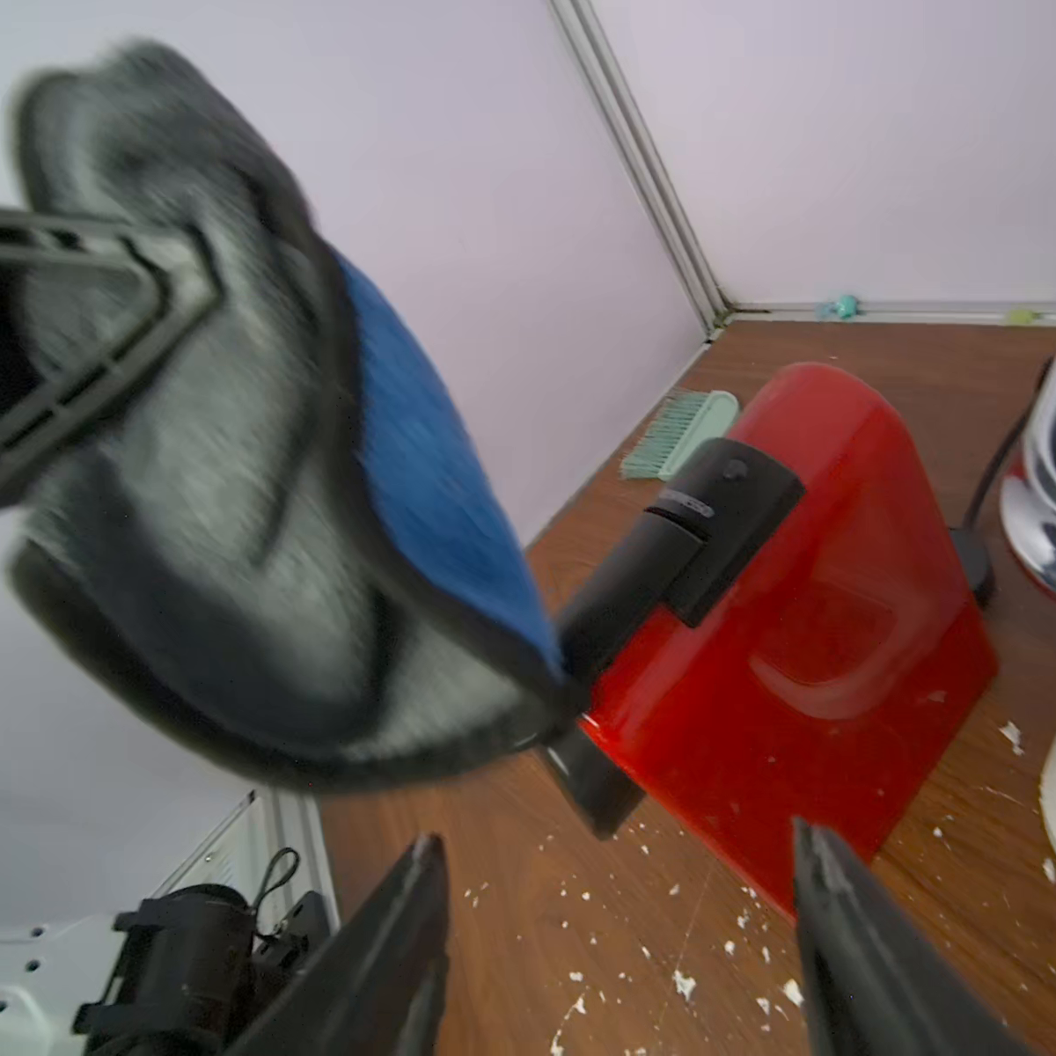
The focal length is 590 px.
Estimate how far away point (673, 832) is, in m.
0.38
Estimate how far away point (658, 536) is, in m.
0.24
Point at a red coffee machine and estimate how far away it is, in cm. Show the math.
Position in the image: (777, 647)
Endpoints: (660, 801), (926, 480)
Apparent span = √((926 - 660)² + (801 - 480)²) = 417 px
Actual span ≈ 17.4 cm
Depth = focal length · actual span / apparent span = 590 · 17.4 / 417 = 24.6 cm
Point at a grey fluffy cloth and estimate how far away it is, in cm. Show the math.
Position in the image: (214, 574)
Endpoints: (25, 548), (356, 373)
Apparent span = √((356 - 25)² + (548 - 373)²) = 374 px
Actual span ≈ 8.6 cm
Depth = focal length · actual span / apparent span = 590 · 8.6 / 374 = 13.6 cm
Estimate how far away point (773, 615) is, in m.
0.24
